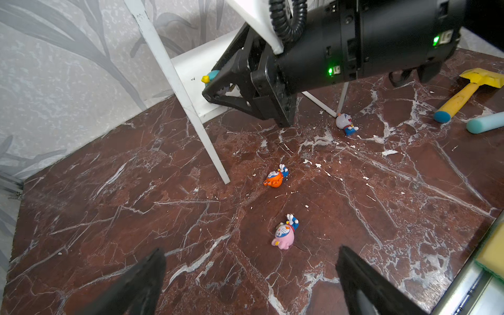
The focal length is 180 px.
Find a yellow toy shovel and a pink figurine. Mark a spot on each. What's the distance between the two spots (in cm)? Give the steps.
Yellow toy shovel: at (455, 102), depth ≈ 34.0 cm
Pink figurine: at (284, 234), depth ≈ 26.4 cm
Gap in the image plane ≈ 40.2 cm
Depth gap = 34.0 - 26.4 = 7.6 cm
Distance = √(gap in the image plane² + depth gap²) = √(40.2² + 7.6²) = 40.9 cm
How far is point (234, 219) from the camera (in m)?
0.319
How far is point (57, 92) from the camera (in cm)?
45.4
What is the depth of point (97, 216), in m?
0.374
